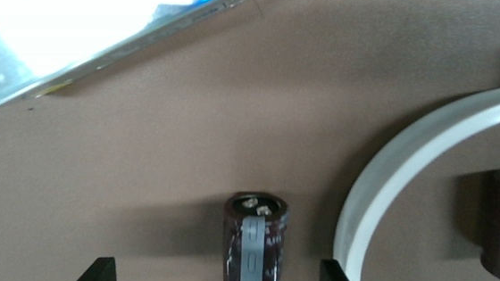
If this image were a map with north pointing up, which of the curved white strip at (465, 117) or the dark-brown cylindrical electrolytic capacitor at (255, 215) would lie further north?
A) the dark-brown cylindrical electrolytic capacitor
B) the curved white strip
B
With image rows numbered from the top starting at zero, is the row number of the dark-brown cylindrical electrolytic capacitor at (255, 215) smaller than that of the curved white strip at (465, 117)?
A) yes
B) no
B
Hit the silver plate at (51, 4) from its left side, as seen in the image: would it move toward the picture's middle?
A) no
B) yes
B
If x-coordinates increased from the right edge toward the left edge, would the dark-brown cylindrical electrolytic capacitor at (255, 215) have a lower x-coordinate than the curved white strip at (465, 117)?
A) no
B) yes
A
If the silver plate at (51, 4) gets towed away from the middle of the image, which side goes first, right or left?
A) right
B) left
B
